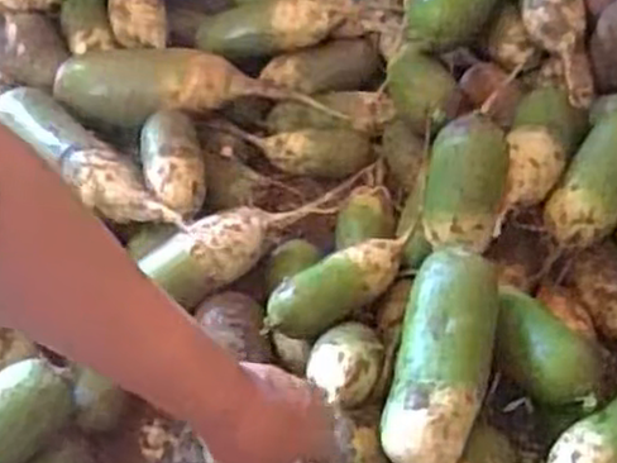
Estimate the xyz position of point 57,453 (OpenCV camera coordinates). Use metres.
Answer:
(-0.210, 0.187, 0.752)

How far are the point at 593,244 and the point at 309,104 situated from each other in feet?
1.128

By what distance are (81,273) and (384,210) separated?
510mm

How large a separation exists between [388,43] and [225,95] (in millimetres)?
236

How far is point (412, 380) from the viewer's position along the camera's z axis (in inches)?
26.27

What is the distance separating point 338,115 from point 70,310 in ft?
1.991

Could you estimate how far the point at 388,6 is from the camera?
103.0 centimetres

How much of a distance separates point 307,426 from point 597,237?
0.368 m

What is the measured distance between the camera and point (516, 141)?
792 mm

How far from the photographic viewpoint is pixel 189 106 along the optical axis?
90.9 cm

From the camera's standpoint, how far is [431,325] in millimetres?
690

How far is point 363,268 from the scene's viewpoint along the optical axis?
76.1cm

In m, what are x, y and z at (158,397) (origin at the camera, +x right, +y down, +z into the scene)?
(-0.076, 0.085, 0.457)

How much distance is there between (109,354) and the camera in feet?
1.394

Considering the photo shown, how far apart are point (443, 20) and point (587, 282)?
0.302m

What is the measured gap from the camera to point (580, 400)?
0.685 meters

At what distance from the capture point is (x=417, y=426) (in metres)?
0.633

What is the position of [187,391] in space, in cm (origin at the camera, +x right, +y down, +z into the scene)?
(-6.2, 8.2, 45.9)
